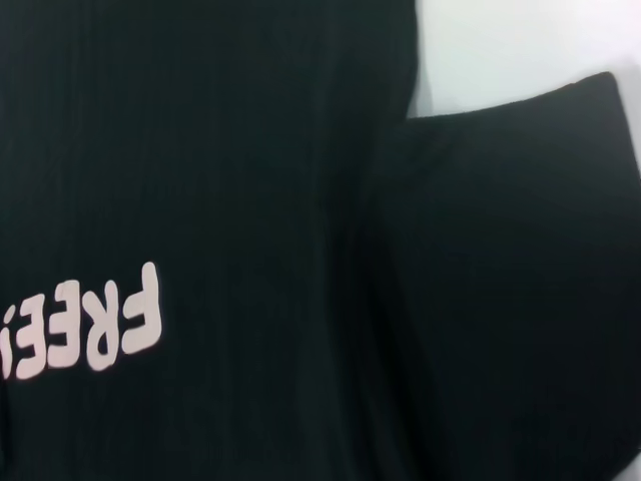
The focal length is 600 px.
The camera depth at the spot at pixel (x=459, y=36) is 257 millimeters.
The camera depth at the spot at pixel (x=448, y=423) is 232 millimeters.
The camera depth at the spot at pixel (x=441, y=323) is 240 millimeters.
The camera depth at the spot at pixel (x=614, y=224) is 210 millimeters.
The camera depth at the spot at pixel (x=21, y=334) is 419 millimeters.
The camera depth at the spot at pixel (x=64, y=452) is 364 millimeters.
The estimated distance from the spot at pixel (x=64, y=452) to the spot at pixel (x=614, y=224) is 325 millimeters.
From the lens, the spot at pixel (x=312, y=165) is about 287 millimeters away.
